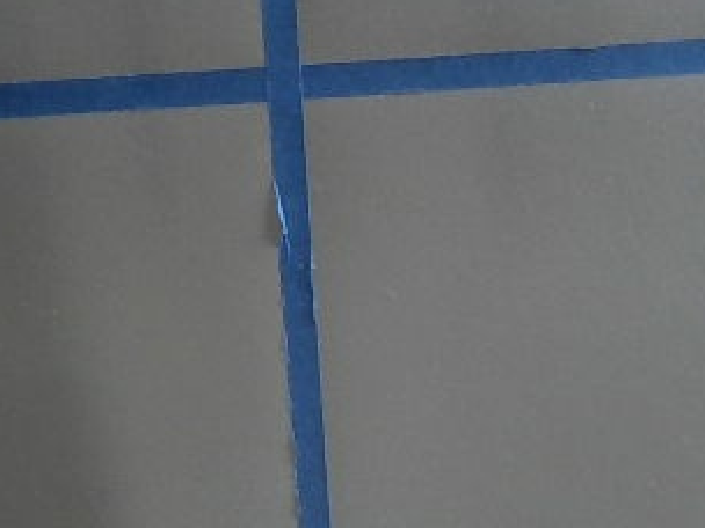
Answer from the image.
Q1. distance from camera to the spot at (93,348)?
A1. 30.8 cm

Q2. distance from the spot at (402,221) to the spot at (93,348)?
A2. 9.6 cm

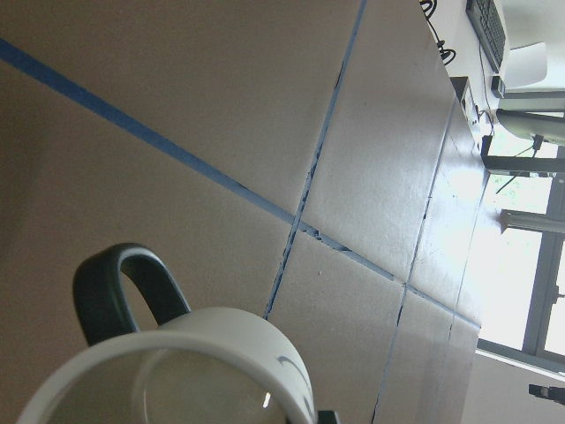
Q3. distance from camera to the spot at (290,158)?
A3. 42.6 cm

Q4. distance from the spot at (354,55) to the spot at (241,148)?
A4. 22.2 cm

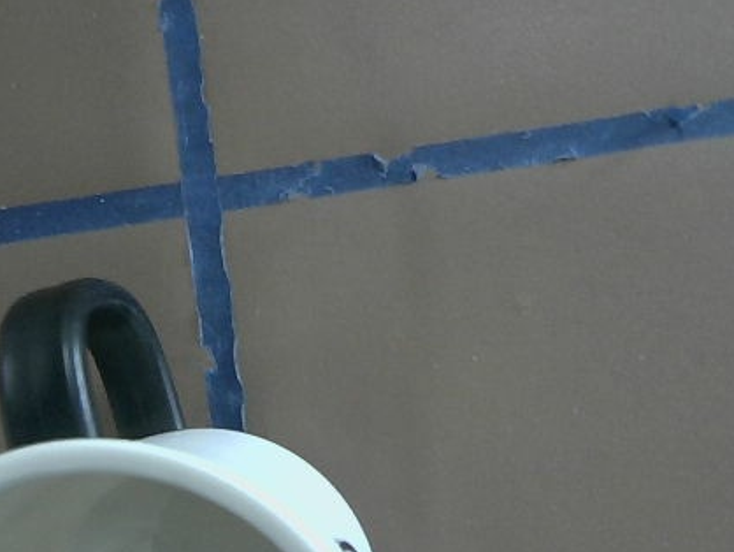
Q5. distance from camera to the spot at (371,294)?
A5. 21.5 cm

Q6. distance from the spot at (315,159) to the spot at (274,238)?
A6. 2.4 cm

